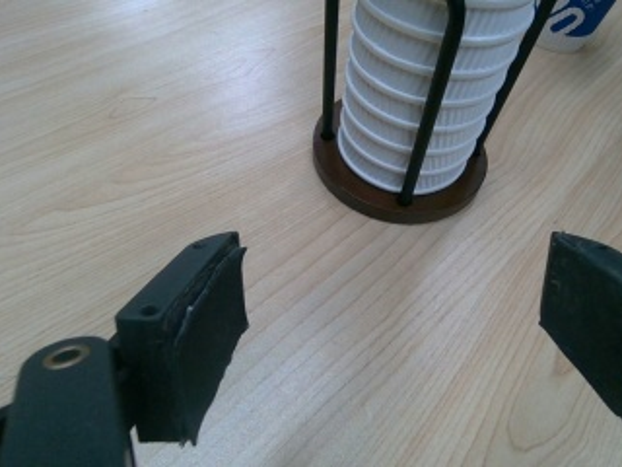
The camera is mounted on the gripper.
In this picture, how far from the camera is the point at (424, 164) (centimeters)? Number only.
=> 21.0
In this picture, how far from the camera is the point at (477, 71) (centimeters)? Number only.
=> 16.9
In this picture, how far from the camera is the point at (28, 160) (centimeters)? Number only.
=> 24.5
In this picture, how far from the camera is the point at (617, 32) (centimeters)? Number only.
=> 37.7
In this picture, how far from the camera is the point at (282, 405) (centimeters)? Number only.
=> 17.4
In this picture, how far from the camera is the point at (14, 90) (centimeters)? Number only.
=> 27.9
